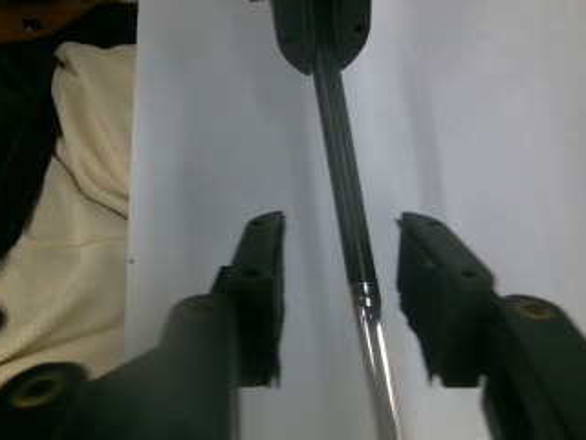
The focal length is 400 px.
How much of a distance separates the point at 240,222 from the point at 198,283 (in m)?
0.030

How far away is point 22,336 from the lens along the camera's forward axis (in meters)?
0.235

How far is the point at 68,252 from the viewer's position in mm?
258

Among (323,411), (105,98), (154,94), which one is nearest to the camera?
(323,411)

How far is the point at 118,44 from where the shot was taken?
31.9cm

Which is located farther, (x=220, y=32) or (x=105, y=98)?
(x=105, y=98)

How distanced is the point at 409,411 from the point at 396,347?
0.078 ft

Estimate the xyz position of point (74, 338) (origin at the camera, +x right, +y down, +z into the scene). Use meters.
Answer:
(-0.135, 0.073, 0.250)

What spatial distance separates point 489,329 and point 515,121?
11.4cm

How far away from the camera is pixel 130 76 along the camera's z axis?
0.930 ft

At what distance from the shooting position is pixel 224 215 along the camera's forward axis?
0.533ft

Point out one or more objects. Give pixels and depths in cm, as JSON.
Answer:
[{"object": "pen", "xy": [350, 228], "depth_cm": 8.7}]

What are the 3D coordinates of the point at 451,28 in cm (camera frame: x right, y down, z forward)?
(6.4, -7.7, 15.6)

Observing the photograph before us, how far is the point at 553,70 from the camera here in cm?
14.9

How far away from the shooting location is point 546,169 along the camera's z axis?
5.76 inches

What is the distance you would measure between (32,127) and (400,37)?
9.21 inches

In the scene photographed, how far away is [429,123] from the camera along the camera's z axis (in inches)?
6.06

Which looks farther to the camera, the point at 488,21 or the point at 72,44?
the point at 72,44
